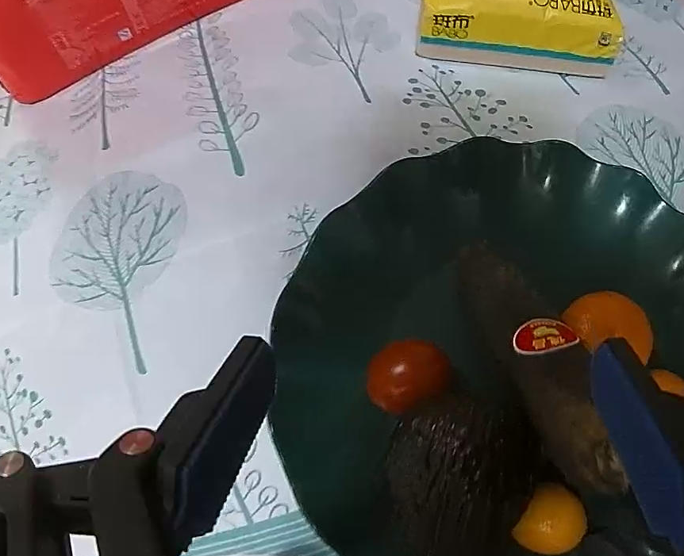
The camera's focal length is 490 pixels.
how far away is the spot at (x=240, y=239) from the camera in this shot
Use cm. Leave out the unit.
25.8

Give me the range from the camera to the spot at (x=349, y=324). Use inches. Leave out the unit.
8.9

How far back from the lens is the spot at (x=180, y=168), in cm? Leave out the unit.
27.9

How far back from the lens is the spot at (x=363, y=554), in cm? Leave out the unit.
17.7

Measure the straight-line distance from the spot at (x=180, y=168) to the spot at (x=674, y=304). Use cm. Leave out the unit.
28.9

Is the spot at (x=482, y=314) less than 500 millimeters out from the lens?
yes

